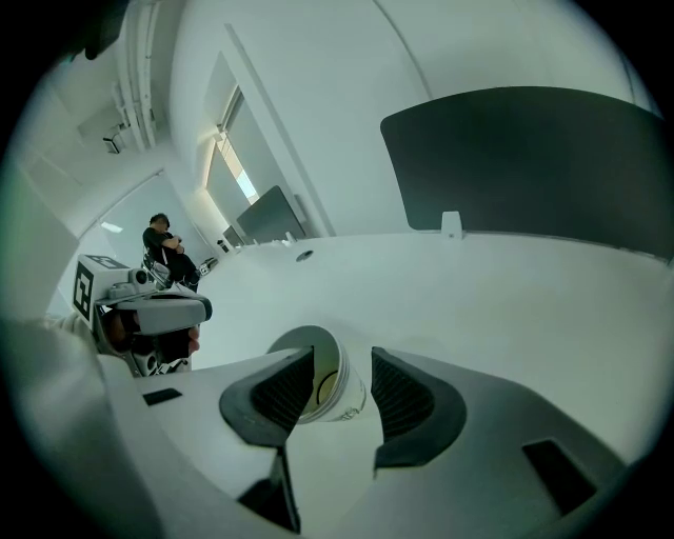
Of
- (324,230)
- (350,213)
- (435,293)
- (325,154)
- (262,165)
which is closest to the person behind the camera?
(435,293)

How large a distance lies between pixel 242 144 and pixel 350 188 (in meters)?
1.01

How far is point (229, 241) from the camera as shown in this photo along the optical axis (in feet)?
6.03

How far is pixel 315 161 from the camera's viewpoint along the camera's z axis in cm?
48.9

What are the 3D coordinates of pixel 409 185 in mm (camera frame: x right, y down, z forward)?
(138, -180, 290)

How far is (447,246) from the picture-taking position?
0.31m

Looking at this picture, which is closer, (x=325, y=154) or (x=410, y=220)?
(x=410, y=220)

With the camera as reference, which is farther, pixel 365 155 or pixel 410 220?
pixel 365 155

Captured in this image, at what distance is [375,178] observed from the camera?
421 millimetres

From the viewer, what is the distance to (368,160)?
1.296 feet

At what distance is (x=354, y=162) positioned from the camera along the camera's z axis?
1.383 feet

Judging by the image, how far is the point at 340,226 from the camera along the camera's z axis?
0.64 m

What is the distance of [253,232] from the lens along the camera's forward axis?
3.334 feet

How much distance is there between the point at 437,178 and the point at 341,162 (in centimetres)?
31.6

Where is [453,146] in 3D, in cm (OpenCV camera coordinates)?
(18.7, -21.3, 19.3)

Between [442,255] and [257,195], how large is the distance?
54.04 inches

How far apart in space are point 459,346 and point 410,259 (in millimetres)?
207
